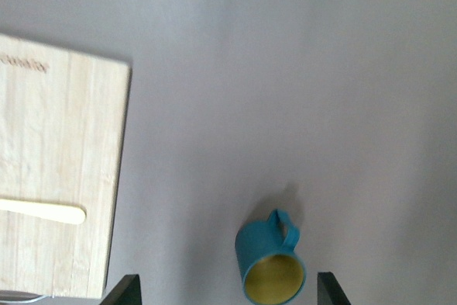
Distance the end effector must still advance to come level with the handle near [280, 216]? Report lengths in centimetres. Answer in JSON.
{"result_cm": 22.7}
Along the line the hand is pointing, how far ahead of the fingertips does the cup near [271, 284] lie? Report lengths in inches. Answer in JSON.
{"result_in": 8.9}
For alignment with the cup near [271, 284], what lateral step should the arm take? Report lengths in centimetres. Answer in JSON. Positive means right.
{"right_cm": 4.2}
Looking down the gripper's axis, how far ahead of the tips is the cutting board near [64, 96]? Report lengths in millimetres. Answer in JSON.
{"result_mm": 194}
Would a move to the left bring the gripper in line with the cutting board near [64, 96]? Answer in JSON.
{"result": true}
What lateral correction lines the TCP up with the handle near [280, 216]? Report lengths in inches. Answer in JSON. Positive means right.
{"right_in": 2.1}
